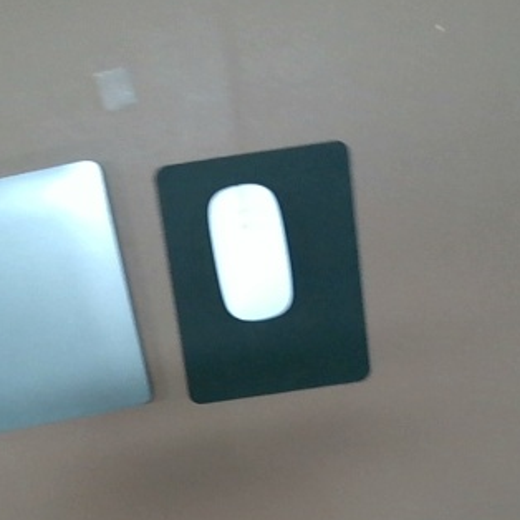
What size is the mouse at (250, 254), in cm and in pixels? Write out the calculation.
True span ≈ 11.6 cm
Endpoints: (239, 184), (262, 319)
Apparent span = √((262 - 239)² + (319 - 184)²) = 137 px
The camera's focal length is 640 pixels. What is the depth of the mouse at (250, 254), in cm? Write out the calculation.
Distance = focal length × true span / apparent span = 640 × 11.6 / 137 = 54.2 cm
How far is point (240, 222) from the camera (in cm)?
54.2
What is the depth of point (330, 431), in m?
0.584
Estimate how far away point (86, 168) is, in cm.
52.2
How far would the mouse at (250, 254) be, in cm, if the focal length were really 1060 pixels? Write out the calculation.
Distance = focal length × true span / apparent span = 1060 × 11.6 / 137 = 89.8 cm
